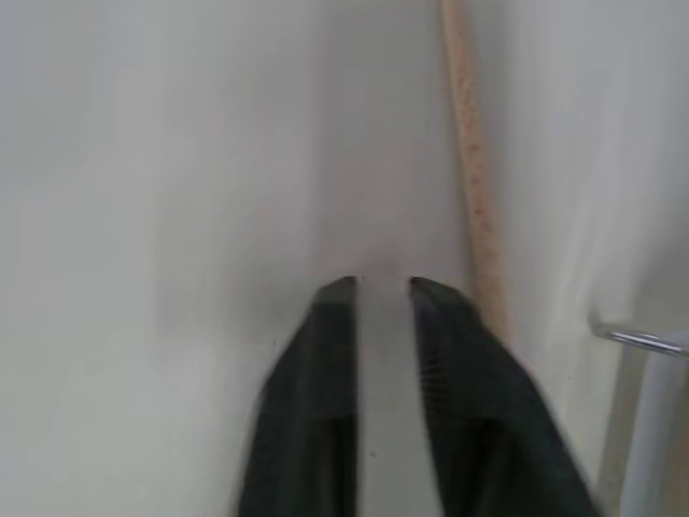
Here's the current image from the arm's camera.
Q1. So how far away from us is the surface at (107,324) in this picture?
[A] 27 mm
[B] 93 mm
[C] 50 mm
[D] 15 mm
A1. [B]

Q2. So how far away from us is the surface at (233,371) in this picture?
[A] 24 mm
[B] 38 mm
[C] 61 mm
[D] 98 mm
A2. [D]

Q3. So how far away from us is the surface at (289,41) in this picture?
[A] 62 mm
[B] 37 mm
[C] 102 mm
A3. [C]

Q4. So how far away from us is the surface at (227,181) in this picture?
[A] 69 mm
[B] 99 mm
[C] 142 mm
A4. [B]

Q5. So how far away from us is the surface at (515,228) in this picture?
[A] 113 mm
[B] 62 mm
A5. [A]

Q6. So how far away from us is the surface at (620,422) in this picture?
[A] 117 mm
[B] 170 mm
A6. [A]

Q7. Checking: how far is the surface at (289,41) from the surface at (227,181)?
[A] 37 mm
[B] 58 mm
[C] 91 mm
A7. [A]

